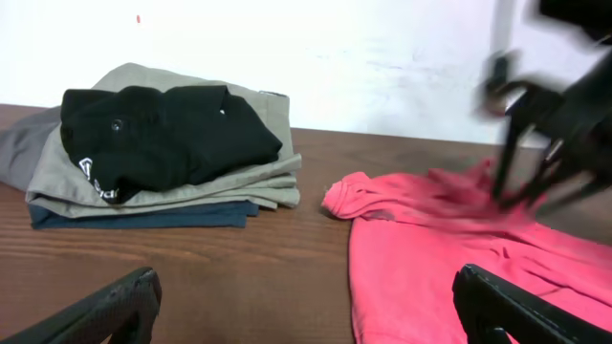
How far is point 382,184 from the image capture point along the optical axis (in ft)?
1.39

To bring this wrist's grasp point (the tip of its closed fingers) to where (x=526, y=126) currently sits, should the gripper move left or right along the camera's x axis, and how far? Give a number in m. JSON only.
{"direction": "right", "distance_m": 0.158}

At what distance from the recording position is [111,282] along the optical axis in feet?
0.90

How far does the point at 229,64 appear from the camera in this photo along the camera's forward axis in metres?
0.54

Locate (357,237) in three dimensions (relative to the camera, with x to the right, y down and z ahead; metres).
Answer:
(0.057, 0.075, 0.359)

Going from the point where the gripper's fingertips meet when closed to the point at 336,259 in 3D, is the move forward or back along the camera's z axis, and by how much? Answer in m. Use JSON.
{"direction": "forward", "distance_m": 0.240}

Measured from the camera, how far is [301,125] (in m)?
0.62

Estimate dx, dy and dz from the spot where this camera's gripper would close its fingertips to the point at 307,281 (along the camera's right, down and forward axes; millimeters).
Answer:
(0, 74, 210)

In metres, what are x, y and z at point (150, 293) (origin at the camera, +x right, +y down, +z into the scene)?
(-0.046, 0.035, 0.089)

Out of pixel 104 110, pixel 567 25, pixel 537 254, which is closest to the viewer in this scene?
pixel 567 25

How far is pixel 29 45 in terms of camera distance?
0.50m

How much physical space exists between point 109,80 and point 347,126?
41.1cm

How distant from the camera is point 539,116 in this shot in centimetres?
21.3

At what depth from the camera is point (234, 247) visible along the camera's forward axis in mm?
329

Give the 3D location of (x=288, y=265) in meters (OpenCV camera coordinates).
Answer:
(-0.020, 0.096, 0.320)

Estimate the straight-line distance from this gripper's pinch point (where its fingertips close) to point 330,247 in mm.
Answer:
261

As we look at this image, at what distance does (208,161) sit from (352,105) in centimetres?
35.3

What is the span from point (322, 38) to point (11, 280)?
1.660ft

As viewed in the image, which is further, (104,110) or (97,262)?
(104,110)

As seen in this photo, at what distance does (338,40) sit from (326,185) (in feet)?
0.87

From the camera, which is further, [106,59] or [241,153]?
[106,59]

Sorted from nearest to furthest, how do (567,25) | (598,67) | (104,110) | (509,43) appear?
1. (598,67)
2. (567,25)
3. (104,110)
4. (509,43)

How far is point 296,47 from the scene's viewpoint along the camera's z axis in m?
0.54

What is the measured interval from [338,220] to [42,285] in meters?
0.30

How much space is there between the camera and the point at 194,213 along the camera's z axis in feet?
1.16

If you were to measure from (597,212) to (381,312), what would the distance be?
1.522 feet

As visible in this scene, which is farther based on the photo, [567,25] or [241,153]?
[241,153]
